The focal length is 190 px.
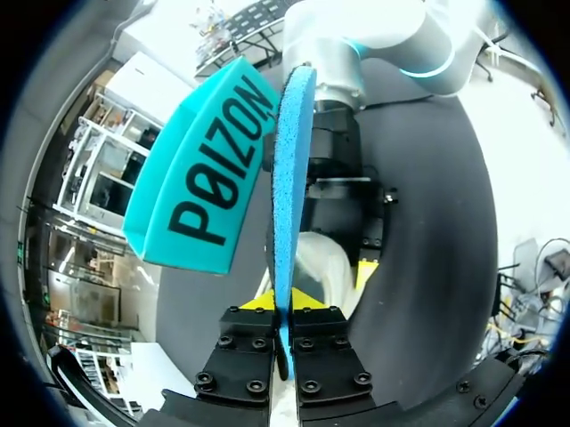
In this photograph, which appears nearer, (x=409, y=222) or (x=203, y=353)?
(x=409, y=222)

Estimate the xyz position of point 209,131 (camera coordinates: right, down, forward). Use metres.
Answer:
(-0.116, -0.133, 0.248)

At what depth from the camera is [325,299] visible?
0.475ft

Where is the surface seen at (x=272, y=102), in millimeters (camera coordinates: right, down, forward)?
(-27, -251, 352)

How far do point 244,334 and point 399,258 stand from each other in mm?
187

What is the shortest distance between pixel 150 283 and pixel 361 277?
9.757 feet

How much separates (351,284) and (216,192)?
0.747 ft

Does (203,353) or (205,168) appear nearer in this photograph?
(205,168)

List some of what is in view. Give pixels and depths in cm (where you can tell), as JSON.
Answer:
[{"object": "blue insole", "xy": [289, 169]}, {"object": "shoe", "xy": [319, 267], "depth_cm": 15.0}]

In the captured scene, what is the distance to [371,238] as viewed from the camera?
0.17 metres

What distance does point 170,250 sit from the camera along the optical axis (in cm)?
22.1

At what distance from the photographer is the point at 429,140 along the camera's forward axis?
19.6 cm

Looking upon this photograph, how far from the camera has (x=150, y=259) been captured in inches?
7.69

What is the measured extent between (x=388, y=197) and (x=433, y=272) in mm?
106

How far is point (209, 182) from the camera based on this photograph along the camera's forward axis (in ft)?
0.87

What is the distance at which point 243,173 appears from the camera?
31.7 centimetres

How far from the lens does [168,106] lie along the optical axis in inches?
82.28

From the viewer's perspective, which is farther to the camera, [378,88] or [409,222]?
[378,88]
